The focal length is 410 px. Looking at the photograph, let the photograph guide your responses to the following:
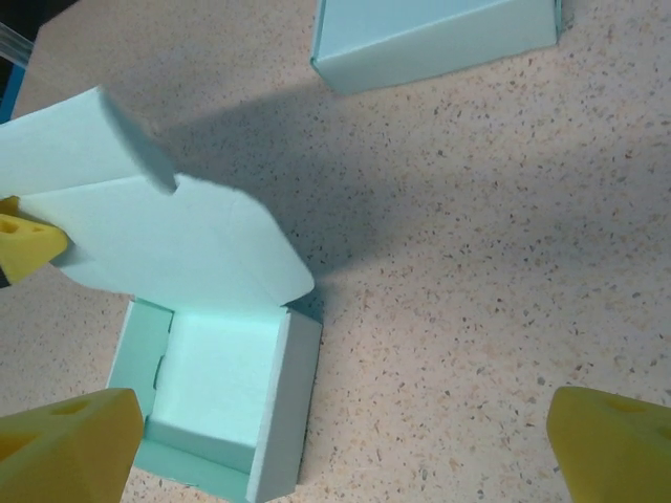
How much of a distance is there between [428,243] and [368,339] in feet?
0.224

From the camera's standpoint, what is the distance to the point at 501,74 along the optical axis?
25.3 centimetres

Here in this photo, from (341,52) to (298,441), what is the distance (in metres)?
0.249

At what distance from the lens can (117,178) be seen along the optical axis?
18.2cm

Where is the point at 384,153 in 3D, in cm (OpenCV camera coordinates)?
(3.2, -7.0, 28.1)

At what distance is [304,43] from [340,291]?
0.226 m

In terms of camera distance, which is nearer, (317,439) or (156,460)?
(317,439)

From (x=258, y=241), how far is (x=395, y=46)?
0.523 ft

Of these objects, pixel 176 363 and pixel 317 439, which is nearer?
pixel 317 439

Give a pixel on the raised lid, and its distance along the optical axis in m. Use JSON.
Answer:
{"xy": [178, 246], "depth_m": 0.217}

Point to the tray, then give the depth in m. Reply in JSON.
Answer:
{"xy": [225, 388], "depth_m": 0.289}

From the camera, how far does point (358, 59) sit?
0.895 feet

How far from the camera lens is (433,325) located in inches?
9.15

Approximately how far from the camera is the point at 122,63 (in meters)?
0.519

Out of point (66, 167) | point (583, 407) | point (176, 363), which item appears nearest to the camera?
point (583, 407)

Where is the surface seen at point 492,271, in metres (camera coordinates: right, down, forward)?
(0.085, 0.009, 0.224)

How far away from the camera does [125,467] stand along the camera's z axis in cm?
8.8

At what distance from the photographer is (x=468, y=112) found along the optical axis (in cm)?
25.8

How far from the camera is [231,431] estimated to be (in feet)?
0.909
